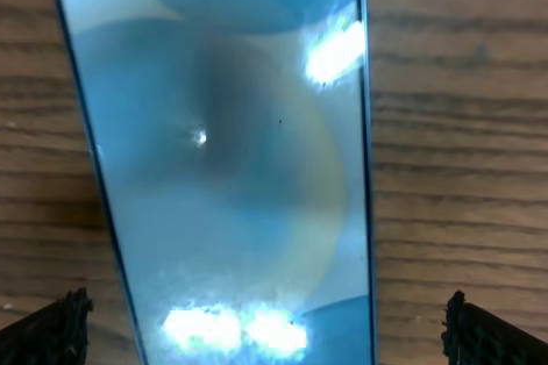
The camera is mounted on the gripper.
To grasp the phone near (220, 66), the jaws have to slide left.
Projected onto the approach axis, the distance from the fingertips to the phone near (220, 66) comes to 33mm.
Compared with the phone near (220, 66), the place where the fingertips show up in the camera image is lower.
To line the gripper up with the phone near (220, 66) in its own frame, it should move 12mm left and 56mm up.
